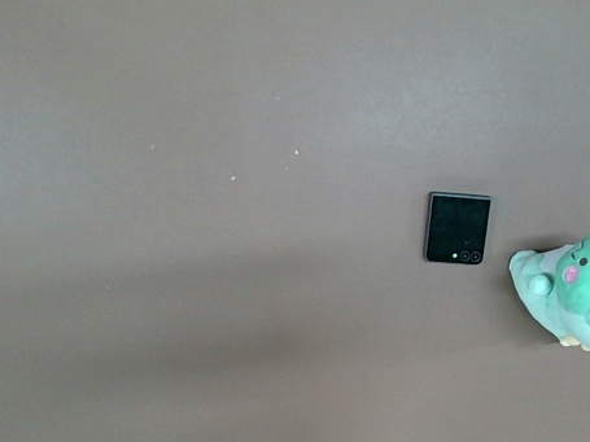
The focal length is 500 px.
### Depth reading at the black phone (centimetres)? Roughly is fine.
around 60 cm

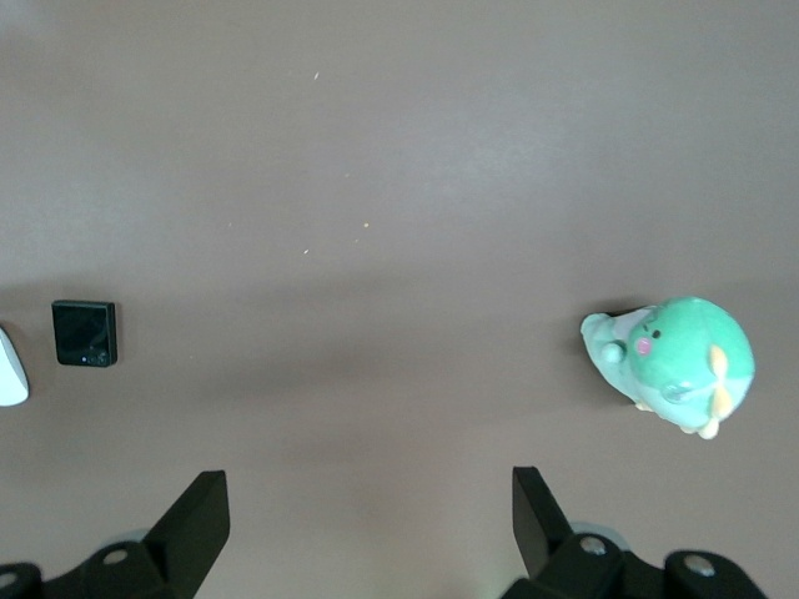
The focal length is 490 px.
### Depth reading at the black phone (centimetres)? Roughly is fine.
around 61 cm

